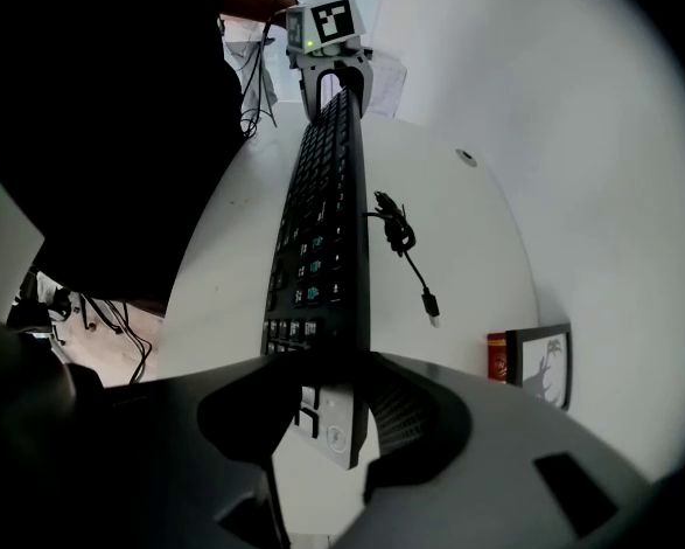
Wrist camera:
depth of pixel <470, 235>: 10 inches.
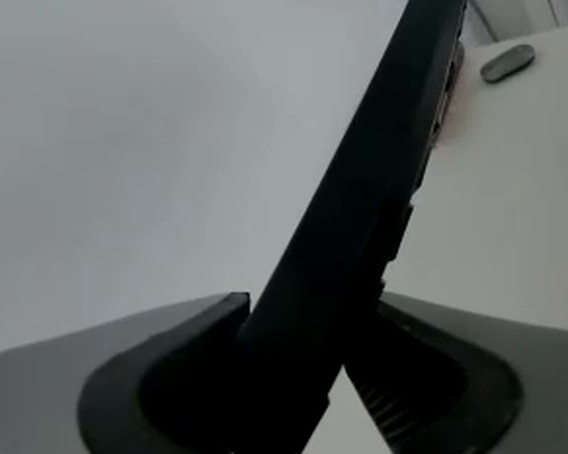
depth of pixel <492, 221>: 14 inches.
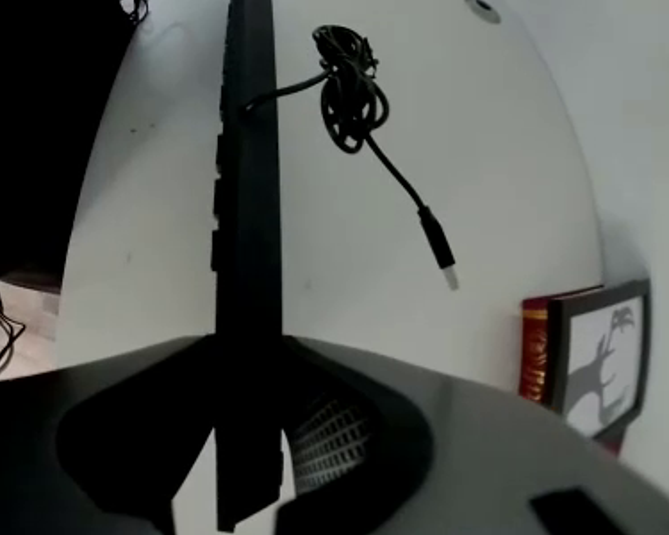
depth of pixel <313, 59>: 9 inches.
